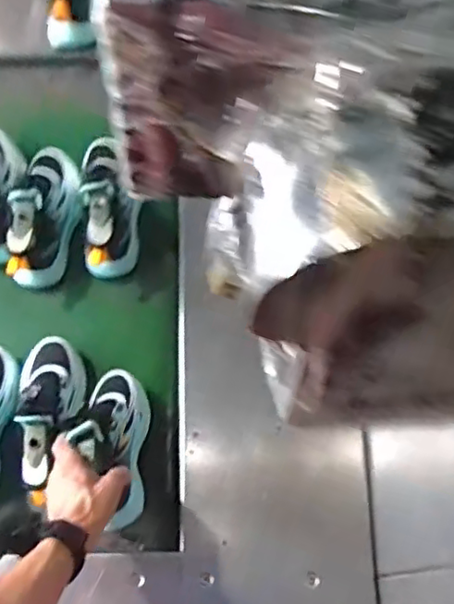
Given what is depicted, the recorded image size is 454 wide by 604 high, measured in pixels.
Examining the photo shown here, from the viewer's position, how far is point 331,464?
77.4 centimetres

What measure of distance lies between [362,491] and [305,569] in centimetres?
12.4

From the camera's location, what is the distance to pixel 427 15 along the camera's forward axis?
221 millimetres

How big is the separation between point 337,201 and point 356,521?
634 mm

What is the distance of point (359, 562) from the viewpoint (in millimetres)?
720

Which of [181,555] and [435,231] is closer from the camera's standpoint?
[435,231]

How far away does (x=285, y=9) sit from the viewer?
223 millimetres

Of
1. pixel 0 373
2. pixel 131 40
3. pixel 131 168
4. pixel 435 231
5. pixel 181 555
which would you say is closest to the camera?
pixel 435 231

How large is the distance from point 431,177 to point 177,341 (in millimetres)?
688

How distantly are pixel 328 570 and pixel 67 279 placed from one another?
547 millimetres

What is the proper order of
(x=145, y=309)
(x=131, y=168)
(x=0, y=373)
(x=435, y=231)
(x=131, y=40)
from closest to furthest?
(x=435, y=231)
(x=131, y=40)
(x=131, y=168)
(x=0, y=373)
(x=145, y=309)

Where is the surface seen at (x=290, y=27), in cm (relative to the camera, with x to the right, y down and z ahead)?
(2.0, -8.5, 22.4)

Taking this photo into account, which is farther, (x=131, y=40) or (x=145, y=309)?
(x=145, y=309)

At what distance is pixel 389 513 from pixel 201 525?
23.9 centimetres

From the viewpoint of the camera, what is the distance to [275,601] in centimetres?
70.2

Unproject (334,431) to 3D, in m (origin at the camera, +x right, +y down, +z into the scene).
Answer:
(0.142, 0.177, 0.813)

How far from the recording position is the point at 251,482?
2.522ft

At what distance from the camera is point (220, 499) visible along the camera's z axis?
76.1cm

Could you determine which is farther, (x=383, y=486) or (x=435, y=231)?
(x=383, y=486)

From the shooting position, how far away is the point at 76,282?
3.024 ft

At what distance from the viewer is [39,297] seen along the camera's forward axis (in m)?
0.92

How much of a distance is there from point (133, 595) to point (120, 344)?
0.36m

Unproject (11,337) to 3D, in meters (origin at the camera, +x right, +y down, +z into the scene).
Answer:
(-0.324, 0.060, 0.927)
